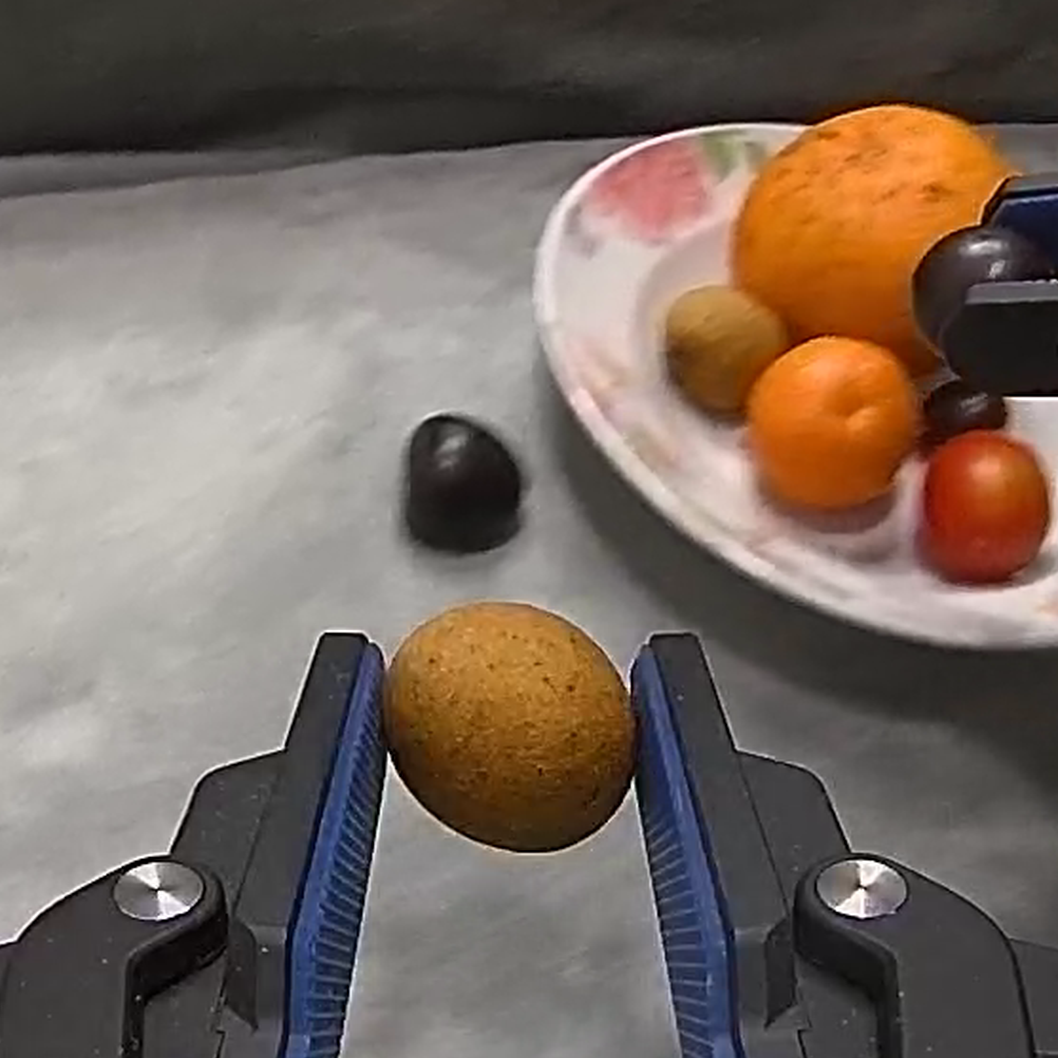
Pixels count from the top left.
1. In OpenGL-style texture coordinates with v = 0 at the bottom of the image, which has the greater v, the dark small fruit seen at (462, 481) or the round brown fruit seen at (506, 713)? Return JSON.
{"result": "the dark small fruit"}
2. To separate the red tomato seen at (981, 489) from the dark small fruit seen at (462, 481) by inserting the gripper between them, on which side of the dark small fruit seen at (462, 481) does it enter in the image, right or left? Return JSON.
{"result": "right"}
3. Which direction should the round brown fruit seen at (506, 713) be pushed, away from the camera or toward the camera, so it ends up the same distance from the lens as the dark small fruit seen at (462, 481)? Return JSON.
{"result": "away from the camera"}
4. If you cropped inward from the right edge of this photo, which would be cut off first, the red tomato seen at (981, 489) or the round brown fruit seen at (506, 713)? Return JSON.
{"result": "the red tomato"}
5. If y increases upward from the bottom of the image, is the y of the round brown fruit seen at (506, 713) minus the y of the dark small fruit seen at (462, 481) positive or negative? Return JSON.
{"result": "negative"}
